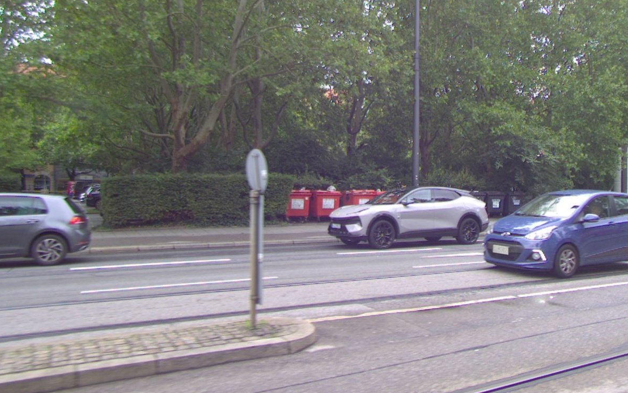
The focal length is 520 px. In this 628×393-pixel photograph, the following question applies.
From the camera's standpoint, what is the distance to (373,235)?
13.9 m

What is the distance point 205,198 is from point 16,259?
26.4 feet

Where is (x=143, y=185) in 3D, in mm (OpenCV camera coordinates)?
(-5745, -385, 18254)

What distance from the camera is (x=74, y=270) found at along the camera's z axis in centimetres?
977

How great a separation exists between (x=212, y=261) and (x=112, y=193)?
897 cm

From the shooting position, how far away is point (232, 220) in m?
19.6

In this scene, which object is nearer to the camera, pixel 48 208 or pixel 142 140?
pixel 48 208

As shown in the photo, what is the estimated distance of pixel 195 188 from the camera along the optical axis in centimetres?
1910

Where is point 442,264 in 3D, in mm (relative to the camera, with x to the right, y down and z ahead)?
(2432, 1231, 9723)

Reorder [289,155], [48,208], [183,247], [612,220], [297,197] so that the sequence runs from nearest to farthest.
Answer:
[612,220]
[48,208]
[183,247]
[297,197]
[289,155]

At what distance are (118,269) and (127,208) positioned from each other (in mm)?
9136

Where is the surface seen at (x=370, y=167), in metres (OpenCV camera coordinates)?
(2.86, -1.39, 25.84)

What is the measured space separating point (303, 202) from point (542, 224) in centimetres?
1373

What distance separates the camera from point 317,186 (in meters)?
22.2

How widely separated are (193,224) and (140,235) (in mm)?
3353

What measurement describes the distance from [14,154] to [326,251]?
71.3 m

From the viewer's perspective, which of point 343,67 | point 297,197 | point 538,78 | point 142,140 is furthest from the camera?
point 142,140

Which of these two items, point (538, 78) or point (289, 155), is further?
point (538, 78)

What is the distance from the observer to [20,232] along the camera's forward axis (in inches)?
423

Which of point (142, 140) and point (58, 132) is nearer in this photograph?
point (58, 132)

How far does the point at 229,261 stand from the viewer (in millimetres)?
10438

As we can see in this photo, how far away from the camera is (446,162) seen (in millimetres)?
31772

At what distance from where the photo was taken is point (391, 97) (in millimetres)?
25297
